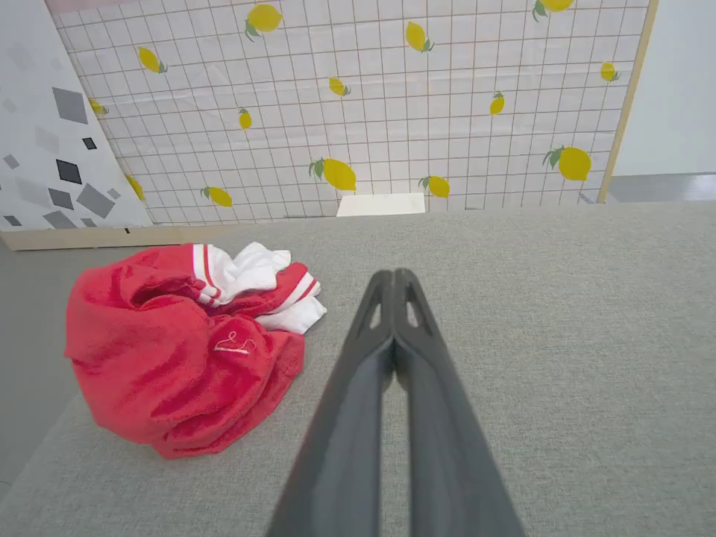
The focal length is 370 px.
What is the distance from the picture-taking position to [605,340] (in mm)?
260

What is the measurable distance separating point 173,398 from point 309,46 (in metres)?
0.789

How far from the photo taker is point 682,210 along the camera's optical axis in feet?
1.286

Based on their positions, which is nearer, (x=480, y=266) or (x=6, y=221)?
(x=480, y=266)

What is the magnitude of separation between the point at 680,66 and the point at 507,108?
1.684 feet

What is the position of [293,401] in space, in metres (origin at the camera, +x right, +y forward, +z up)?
(-0.045, 0.261, -0.092)

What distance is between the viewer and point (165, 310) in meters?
0.212

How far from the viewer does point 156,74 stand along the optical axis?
84.0 cm

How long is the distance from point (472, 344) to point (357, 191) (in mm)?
760

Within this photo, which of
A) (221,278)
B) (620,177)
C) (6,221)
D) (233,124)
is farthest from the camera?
(6,221)

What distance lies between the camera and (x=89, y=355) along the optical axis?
0.207 meters

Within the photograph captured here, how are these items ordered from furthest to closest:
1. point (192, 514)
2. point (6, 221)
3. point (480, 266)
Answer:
point (6, 221)
point (480, 266)
point (192, 514)

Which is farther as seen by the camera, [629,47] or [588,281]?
[629,47]

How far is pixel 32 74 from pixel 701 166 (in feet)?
5.958

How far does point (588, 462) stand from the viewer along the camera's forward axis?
7.89 inches

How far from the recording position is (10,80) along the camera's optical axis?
2.850ft

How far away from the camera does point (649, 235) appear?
1.165 ft

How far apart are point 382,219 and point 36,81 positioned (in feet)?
3.209

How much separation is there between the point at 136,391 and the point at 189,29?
846 millimetres

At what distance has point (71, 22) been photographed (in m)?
0.783

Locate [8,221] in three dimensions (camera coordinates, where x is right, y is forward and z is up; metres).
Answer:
(-1.090, 1.156, 0.148)

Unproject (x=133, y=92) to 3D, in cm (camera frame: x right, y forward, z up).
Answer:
(-53.2, 87.2, 41.8)

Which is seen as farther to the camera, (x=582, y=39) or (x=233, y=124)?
(x=233, y=124)
